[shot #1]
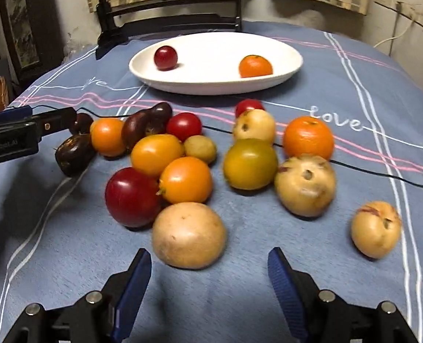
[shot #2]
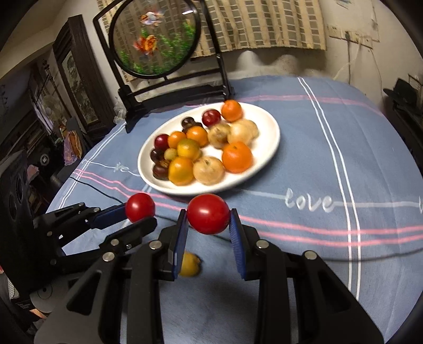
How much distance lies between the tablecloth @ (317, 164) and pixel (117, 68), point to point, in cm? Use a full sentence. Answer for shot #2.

The segment joining the tablecloth @ (317, 164) and pixel (117, 68) has a length of 60.0 cm.

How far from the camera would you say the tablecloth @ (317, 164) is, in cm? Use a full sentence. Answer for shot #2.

From where the picture was taken, the tablecloth @ (317, 164) is about 19.7 cm away.

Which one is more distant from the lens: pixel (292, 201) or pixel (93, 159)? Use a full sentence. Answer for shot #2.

Measured from the camera, the farther of pixel (292, 201) and pixel (93, 159) is pixel (93, 159).

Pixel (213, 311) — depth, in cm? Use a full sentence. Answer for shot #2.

The camera is separated from pixel (213, 311) by 11.8 cm.

